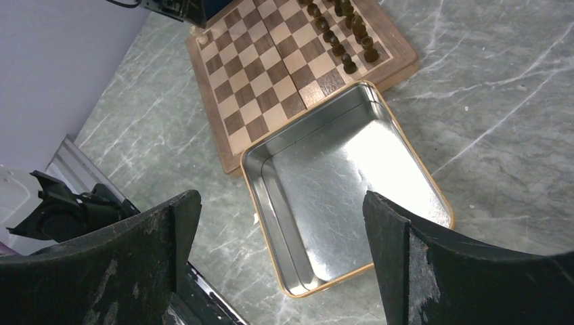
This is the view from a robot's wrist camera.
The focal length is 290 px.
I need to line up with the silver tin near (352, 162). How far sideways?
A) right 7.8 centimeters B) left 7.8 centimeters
A) right 7.8 centimeters
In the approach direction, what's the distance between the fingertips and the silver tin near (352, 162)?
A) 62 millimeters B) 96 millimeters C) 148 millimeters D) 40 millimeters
C) 148 millimeters
